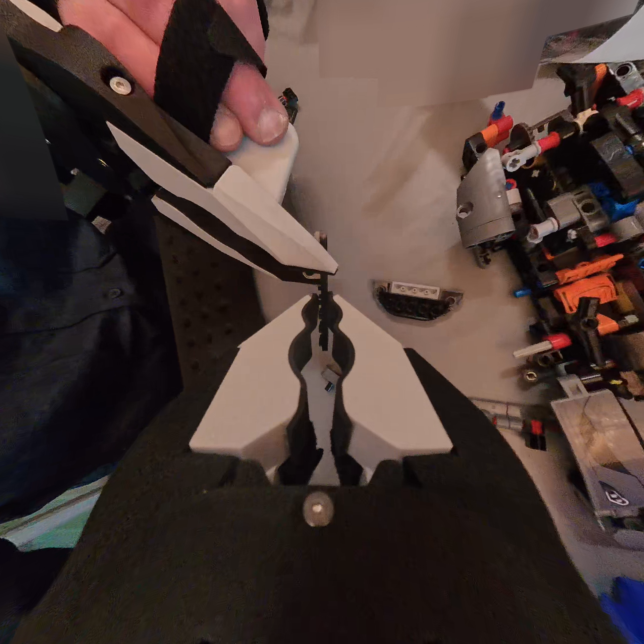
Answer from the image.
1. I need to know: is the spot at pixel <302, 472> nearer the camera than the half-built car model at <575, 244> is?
No.
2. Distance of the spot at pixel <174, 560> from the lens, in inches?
1.7 inches.
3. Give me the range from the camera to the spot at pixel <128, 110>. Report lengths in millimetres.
87 millimetres.
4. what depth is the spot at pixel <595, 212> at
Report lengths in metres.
0.123 metres.
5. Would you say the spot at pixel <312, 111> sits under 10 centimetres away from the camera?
No.
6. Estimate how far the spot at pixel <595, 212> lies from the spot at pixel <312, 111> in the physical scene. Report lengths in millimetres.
223 millimetres.
